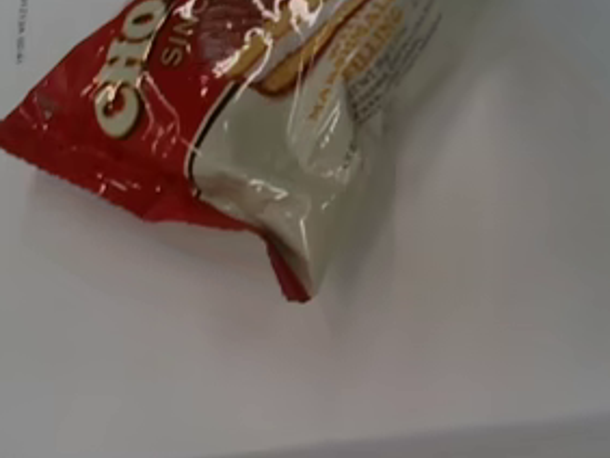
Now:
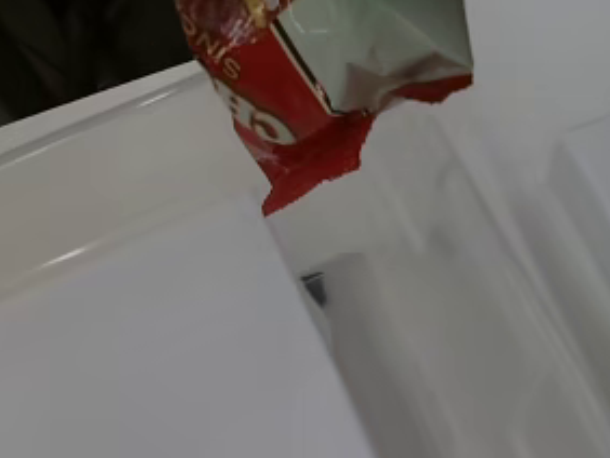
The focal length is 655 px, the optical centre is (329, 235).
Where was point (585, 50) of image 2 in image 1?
out of view
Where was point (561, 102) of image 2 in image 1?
out of view
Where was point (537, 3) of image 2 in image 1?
out of view
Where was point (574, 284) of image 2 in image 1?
out of view
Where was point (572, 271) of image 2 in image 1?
out of view
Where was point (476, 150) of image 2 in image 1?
out of view
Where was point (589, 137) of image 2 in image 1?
out of view
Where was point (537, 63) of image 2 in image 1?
out of view
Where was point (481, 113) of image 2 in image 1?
out of view
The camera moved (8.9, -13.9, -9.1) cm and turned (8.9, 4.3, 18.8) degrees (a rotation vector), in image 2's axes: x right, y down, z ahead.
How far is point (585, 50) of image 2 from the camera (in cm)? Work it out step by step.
Same point in image 1: out of view, so can't triangulate
Estimated depth ≈ 46.5 cm
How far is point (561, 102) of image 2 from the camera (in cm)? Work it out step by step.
Same point in image 1: out of view, so can't triangulate
Estimated depth ≈ 45.0 cm
